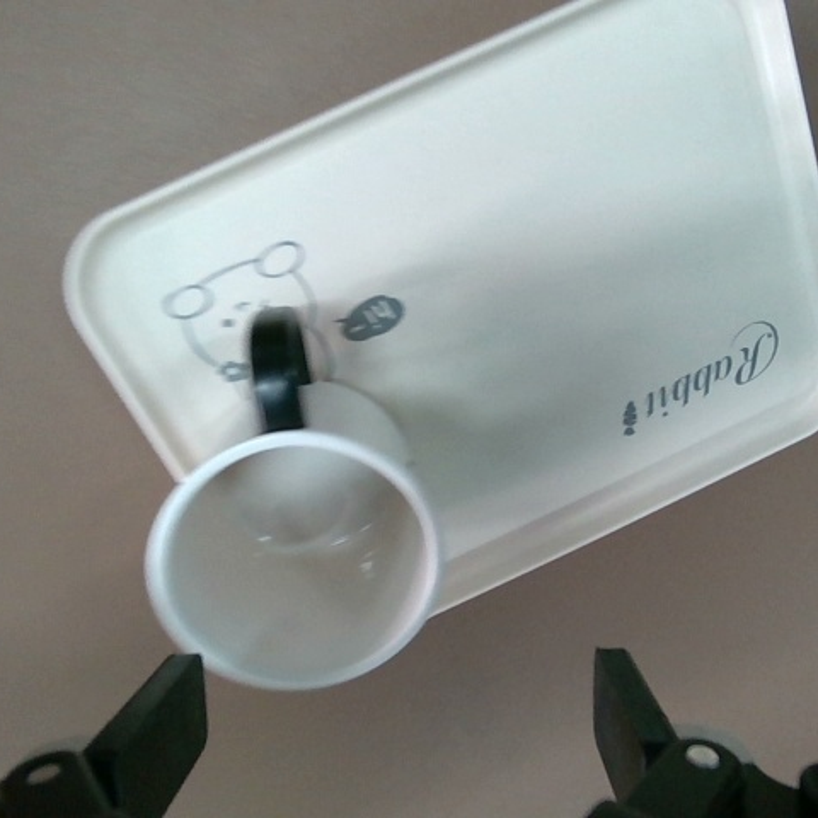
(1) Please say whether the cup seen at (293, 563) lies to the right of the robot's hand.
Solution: Nope
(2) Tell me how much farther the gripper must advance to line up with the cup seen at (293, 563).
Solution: 13.2 cm
